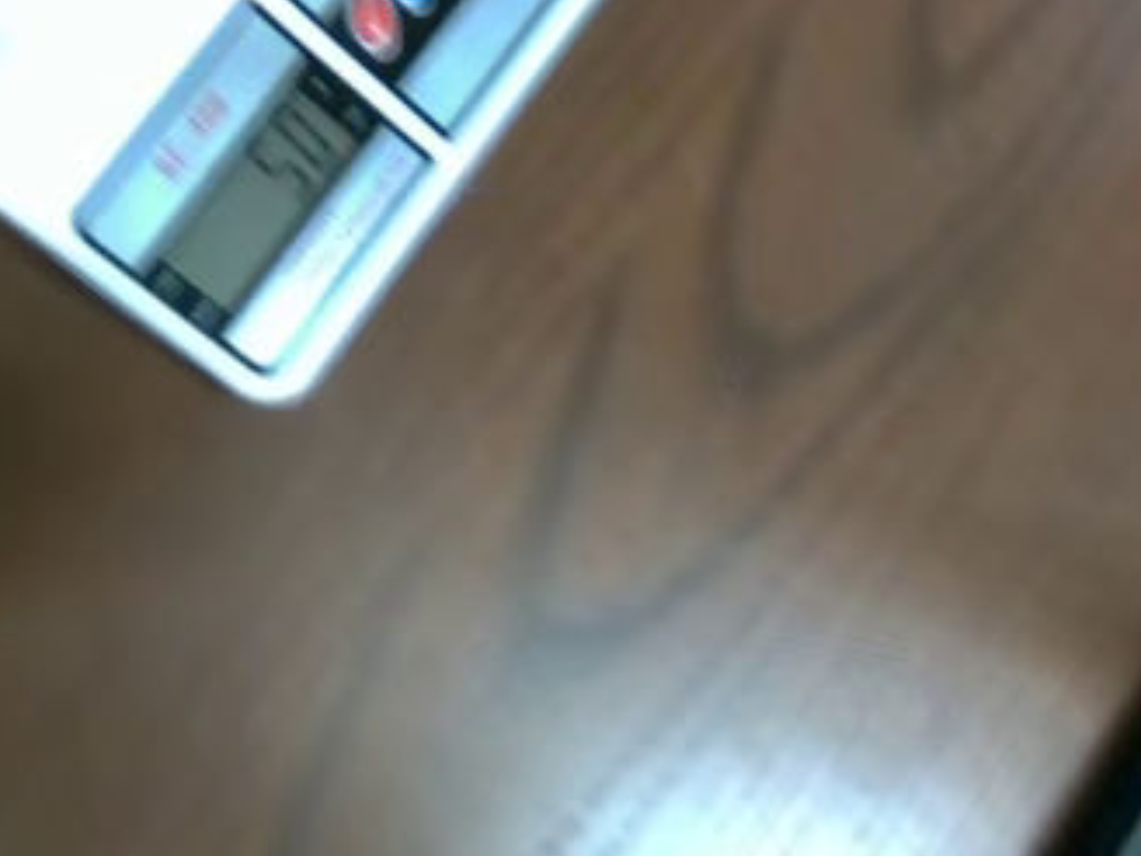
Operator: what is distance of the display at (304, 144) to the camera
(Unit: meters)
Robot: Around 0.263 m.
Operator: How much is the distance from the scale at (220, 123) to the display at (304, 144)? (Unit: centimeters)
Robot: I get 1.9 cm.
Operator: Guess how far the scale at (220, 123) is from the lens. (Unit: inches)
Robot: It's 10.1 in away.
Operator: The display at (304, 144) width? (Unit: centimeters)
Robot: Probably around 2.0 cm.
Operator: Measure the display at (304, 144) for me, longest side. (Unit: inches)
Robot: Probably 2.6 in.
